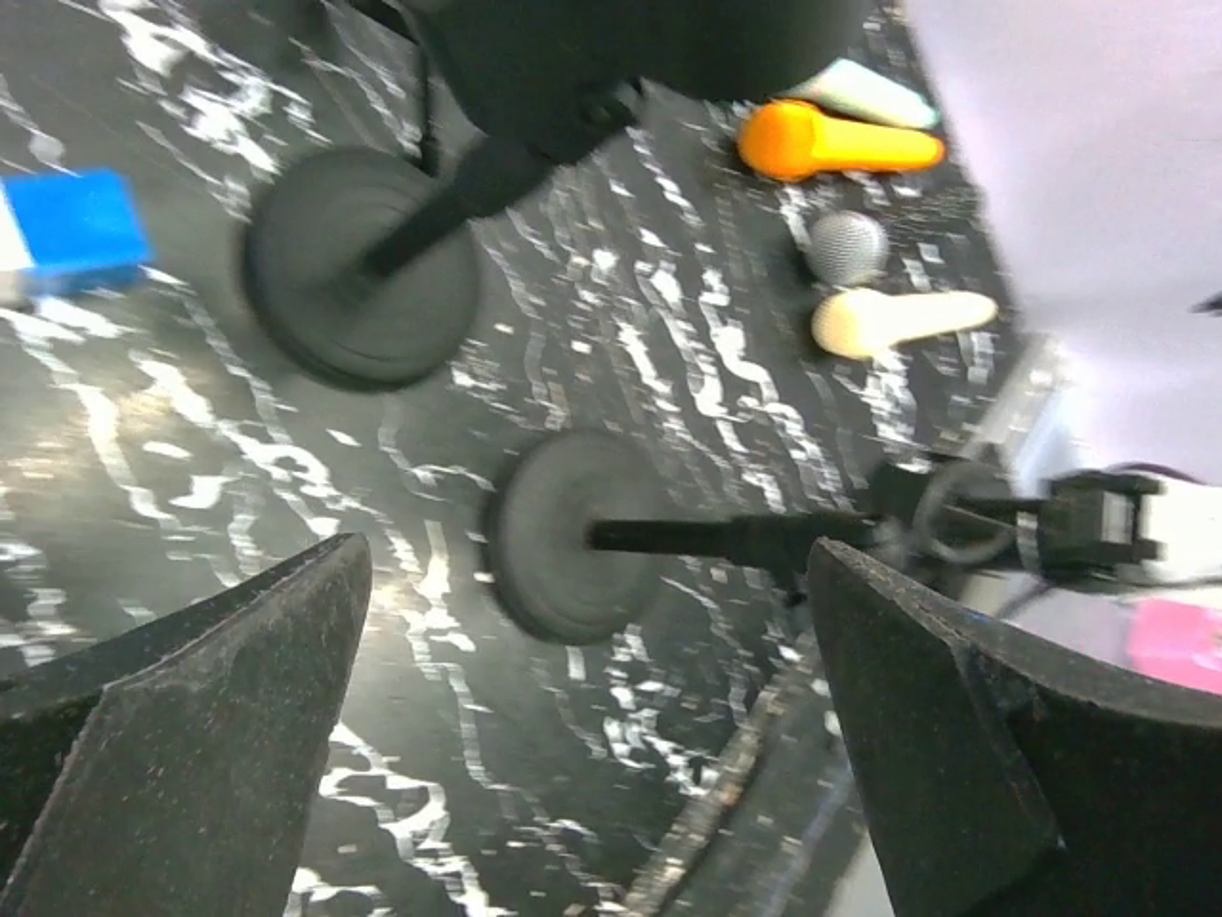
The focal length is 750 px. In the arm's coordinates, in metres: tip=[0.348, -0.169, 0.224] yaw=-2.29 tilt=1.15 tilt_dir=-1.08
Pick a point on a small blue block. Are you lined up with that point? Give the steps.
Small blue block: pixel (79, 220)
Going straight down, the gripper lands at: (278, 562)
Error right in the image ≈ -0.083 m
Error up in the image ≈ 0.112 m
Image right, in the arm's axes = (cos(yaw), sin(yaw)) = (cos(-2.29), sin(-2.29)) = (-0.659, -0.752)
Image up, in the arm's axes = (-sin(yaw), cos(yaw)) = (0.752, -0.659)
Move = error right · image right + error up · image up = -0.083 · (-0.659, -0.752) + 0.112 · (0.752, -0.659) = (0.139, -0.011) m
Target = tip + move = (0.348, -0.169) + (0.139, -0.011) = (0.487, -0.180) m
Distance to move = √(0.139² + (-0.011)²) = 0.139 m
Lined up (within 0.02 m)? 0.139 ≥ 0.02, so no
